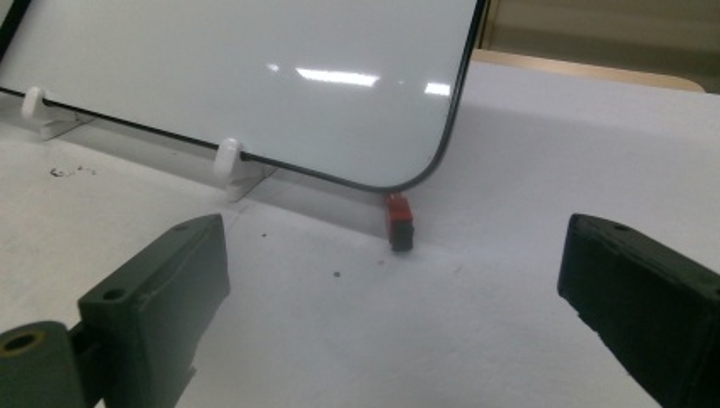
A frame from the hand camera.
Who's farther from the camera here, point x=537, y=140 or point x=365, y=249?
point x=537, y=140
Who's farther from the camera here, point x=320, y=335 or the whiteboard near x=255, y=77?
whiteboard near x=255, y=77
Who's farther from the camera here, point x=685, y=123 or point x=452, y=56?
point x=685, y=123
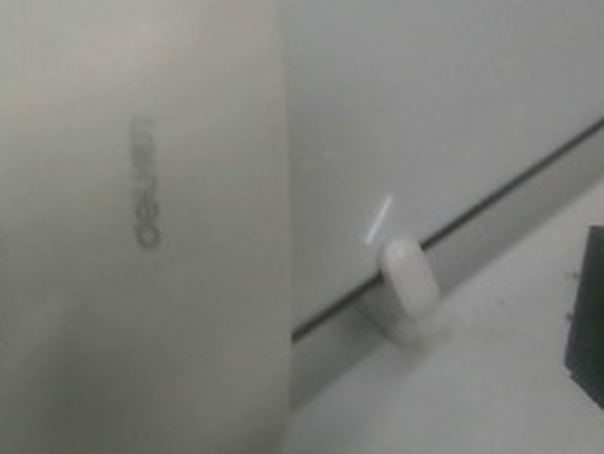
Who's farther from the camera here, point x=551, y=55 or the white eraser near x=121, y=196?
point x=551, y=55
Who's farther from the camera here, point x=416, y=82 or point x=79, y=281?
point x=416, y=82
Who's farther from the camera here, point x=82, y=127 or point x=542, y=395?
point x=542, y=395
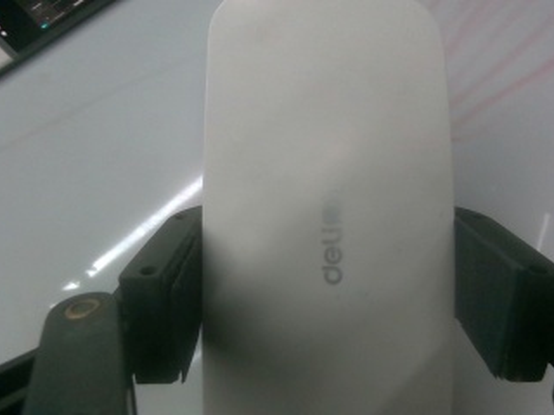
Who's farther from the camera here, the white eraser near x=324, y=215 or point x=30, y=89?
point x=30, y=89
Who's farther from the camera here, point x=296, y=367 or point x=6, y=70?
point x=6, y=70
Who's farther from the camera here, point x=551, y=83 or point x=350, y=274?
point x=551, y=83
